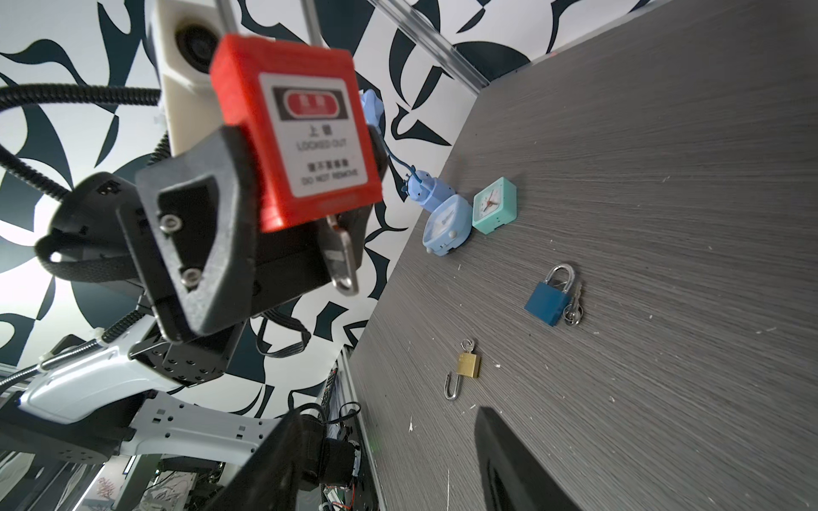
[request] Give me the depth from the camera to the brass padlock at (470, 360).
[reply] ~37.3 cm
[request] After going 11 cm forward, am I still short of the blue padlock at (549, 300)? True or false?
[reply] true
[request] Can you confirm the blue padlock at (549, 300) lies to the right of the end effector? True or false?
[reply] true
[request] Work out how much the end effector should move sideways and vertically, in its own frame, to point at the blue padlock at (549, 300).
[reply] 17.2 cm to the right and 8.8 cm down
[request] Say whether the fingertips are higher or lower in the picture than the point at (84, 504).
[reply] higher
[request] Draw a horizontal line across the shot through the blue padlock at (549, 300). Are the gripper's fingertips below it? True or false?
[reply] true
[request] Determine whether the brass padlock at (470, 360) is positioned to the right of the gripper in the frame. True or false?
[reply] true
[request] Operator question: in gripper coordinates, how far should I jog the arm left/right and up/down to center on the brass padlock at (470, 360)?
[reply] 10.6 cm to the right and 19.2 cm down
